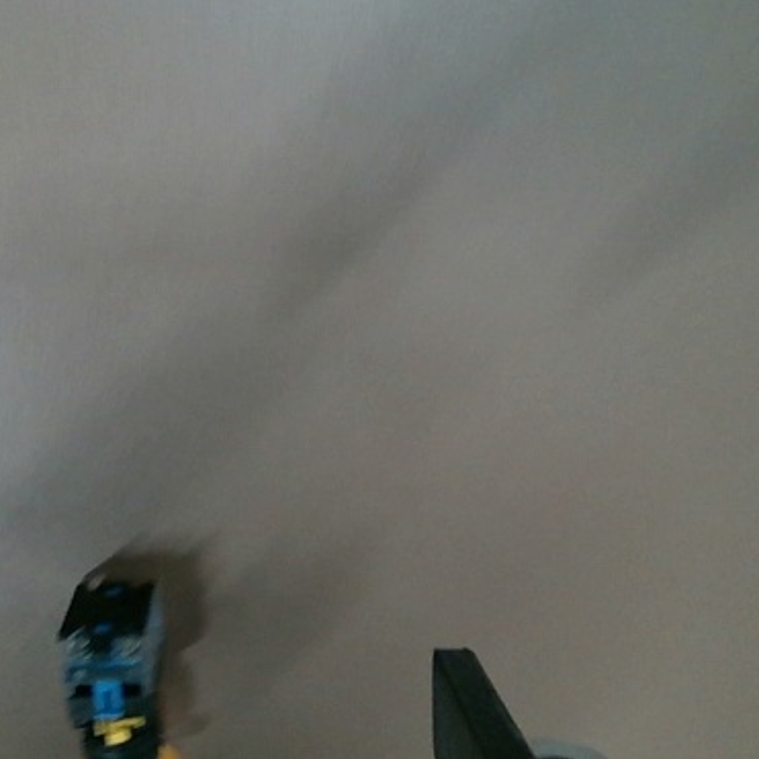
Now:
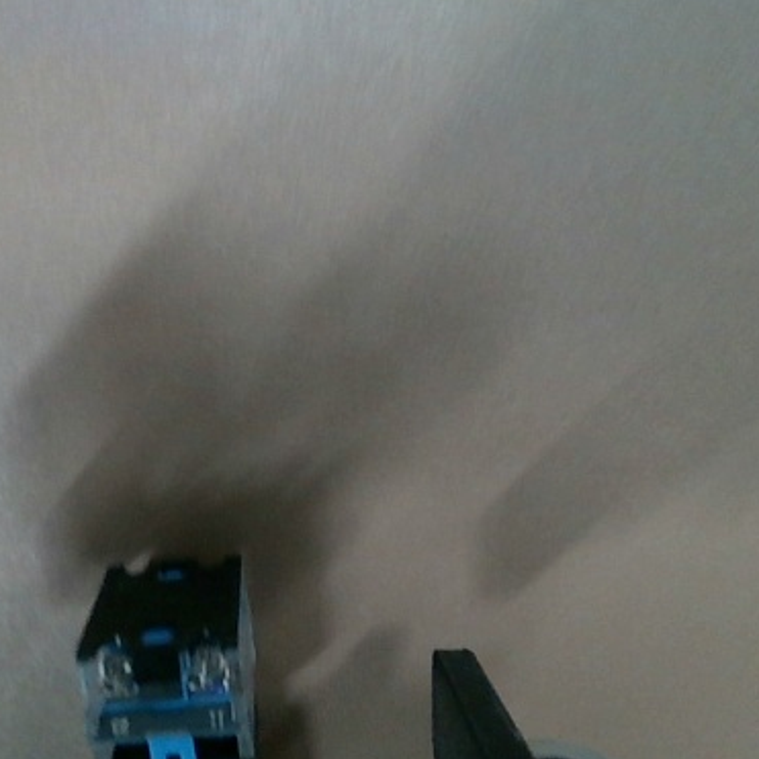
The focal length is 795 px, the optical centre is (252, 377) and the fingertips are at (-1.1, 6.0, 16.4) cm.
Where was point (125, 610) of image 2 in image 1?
[86, 612]
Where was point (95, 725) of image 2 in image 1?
[66, 673]
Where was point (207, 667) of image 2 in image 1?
[128, 645]
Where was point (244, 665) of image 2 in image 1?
[149, 645]
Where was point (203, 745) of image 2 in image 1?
[125, 687]
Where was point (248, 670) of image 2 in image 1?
[152, 647]
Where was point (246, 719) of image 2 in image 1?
[148, 674]
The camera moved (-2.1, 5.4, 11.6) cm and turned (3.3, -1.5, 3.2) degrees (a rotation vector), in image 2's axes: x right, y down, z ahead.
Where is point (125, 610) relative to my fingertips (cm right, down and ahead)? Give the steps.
Match in image 1: (86, 612)
Lens distortion: small
Without the rotation = (86, 612) rotated by (-3.3, 1.5, -3.2) degrees = (119, 670)
Shift in y = 670 - 610 = 60 px
Pixels from centre = 670 - 377 = 293 px
Depth = (focal length × move down - pixels from centre × move ahead) / shift = (795 × 5.4 - 293 × 11.6) / 60 = (4293 - 3398.8) / 60 = 894.2 / 60 = 14.9 cm
Right of the camera = (x - centre x) × depth / focal length = (125 - 252) × 14.9 / 795 = -2.4 cm
Down from the camera = (y - centre y) × depth / focal length = (610 - 377) × 14.9 / 795 = 4.4 cm
Offset = (right, down, depth) - fingertips = (-2.4, 4.4, 14.9) - (-1.1, 6.0, 16.4) = (-1.3, -1.6, -1.5) cm
Would the fingertips close on that exact spot? no
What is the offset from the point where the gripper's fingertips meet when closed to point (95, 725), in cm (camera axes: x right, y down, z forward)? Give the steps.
Match in image 1: (66, 673)
Lens distortion: small
Without the rotation = (66, 673) rotated by (-3.3, 1.5, -3.2) degrees = (102, 734)
Shift in y = 734 - 725 = 9 px, too small to triangulate
Estimated depth ≈ 14.4 cm
Right of the camera = (x - centre x) × depth / focal length = (95 - 252) × 14.4 / 795 = -2.8 cm
Down from the camera = (y - centre y) × depth / focal length = (725 - 377) × 14.4 / 795 = 6.3 cm
Offset = (right, down, depth) - fingertips = (-2.8, 6.3, 14.4) - (-1.1, 6.0, 16.4) = (-1.7, 0.3, -2.0) cm
Would the fingertips close on that exact spot? yes
